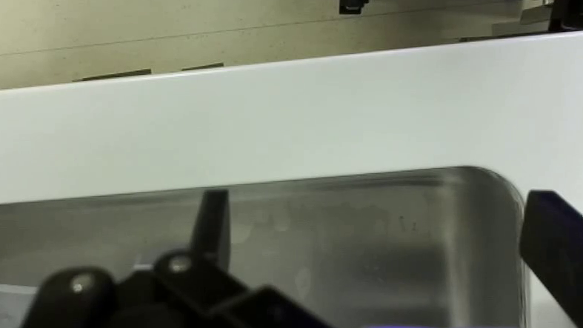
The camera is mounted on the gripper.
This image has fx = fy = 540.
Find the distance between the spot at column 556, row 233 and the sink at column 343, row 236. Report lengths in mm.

About 514 millimetres, straight-line.

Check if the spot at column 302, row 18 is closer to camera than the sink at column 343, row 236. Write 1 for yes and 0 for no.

0

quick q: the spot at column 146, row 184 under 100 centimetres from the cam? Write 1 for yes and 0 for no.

1

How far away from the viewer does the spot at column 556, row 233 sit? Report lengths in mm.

It's about 143 millimetres away.

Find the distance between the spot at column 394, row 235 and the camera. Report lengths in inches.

It's about 25.4 inches away.

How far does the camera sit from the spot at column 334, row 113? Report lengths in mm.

It's 439 millimetres away.

